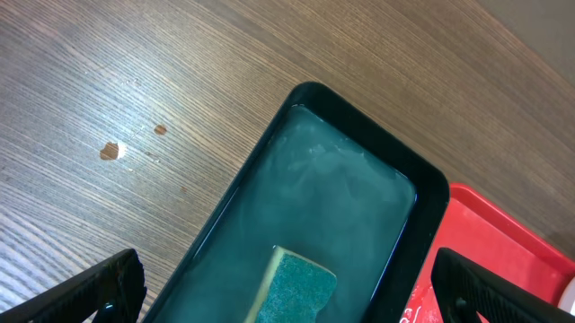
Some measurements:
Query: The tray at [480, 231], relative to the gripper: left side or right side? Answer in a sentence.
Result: Horizontally, the tray at [480, 231] is offset from the gripper to the right.
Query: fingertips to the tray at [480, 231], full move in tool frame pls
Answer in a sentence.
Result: In the end effector's own frame, reaching the tray at [480, 231] takes a move of 22 centimetres right, 15 centimetres down and 19 centimetres forward.
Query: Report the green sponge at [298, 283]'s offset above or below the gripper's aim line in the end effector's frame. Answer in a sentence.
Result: The TCP, moving up or down in gripper coordinates to center on the green sponge at [298, 283], needs to go 12 centimetres down.
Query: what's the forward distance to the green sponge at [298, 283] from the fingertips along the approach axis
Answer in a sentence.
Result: The remaining forward travel before the fingers are even with the green sponge at [298, 283] is 10 centimetres.
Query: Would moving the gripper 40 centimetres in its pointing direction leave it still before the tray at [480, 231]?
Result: no
